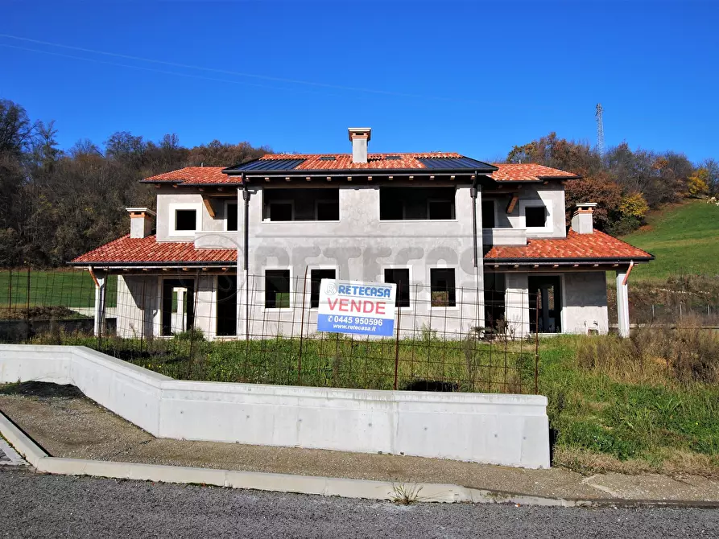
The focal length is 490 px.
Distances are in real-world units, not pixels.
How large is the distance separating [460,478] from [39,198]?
4796 centimetres

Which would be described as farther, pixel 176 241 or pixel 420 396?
pixel 176 241

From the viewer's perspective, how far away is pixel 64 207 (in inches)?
1670

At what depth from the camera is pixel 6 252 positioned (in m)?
35.8

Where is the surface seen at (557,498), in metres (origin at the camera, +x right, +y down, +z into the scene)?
(2.07, 2.40, 5.09)

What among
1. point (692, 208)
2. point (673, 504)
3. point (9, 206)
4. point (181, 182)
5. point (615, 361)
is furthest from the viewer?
point (692, 208)

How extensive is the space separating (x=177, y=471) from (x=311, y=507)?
5.39ft

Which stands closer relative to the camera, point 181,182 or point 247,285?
point 247,285

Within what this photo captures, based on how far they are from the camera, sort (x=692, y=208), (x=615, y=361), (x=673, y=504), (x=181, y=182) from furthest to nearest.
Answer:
1. (x=692, y=208)
2. (x=181, y=182)
3. (x=615, y=361)
4. (x=673, y=504)

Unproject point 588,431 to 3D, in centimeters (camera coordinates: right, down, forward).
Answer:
(328, 233, 698)

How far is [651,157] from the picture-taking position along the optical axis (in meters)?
62.6

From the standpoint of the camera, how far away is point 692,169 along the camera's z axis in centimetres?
6394

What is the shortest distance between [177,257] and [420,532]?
1555 cm

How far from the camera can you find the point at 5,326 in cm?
1422

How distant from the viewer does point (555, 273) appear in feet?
59.3

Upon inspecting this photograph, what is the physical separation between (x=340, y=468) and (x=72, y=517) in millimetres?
2668

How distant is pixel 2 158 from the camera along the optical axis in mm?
43125

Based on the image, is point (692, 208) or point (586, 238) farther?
point (692, 208)

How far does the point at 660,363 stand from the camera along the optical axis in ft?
33.9

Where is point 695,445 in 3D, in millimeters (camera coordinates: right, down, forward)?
(4585, 2402, 6641)

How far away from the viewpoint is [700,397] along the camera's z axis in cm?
854

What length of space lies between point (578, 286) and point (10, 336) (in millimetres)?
17834

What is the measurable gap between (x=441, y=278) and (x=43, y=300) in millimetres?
19290
